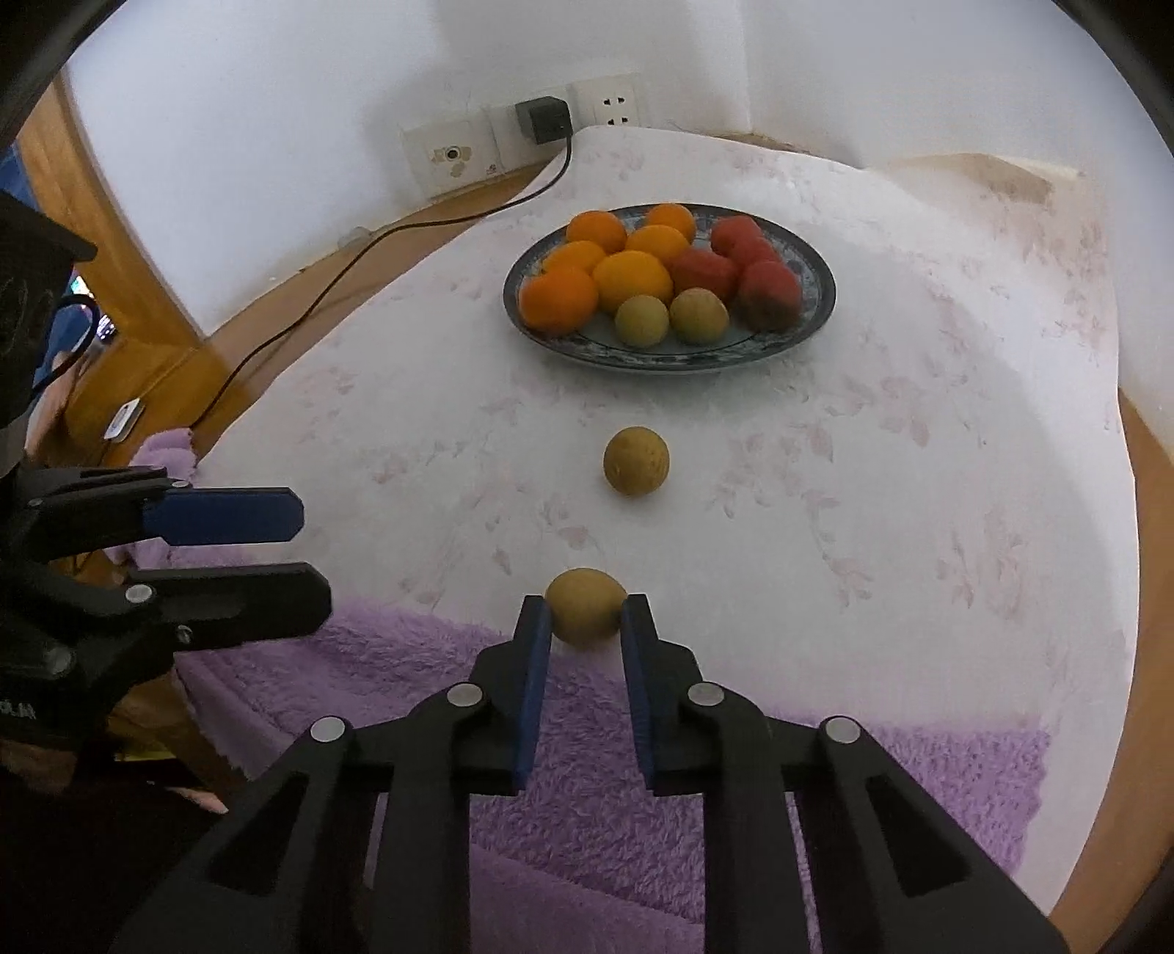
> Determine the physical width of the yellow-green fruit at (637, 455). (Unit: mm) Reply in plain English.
To grasp the yellow-green fruit at (637, 455), the gripper must open about 23 mm.
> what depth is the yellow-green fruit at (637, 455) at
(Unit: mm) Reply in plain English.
The yellow-green fruit at (637, 455) is at a depth of 149 mm.
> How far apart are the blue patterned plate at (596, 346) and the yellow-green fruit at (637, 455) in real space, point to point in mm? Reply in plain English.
Going straight from the blue patterned plate at (596, 346) to the yellow-green fruit at (637, 455) covers 78 mm.
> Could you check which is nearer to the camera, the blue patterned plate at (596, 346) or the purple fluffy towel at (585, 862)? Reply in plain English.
Between the purple fluffy towel at (585, 862) and the blue patterned plate at (596, 346), the nearer to the camera turns out to be the purple fluffy towel.
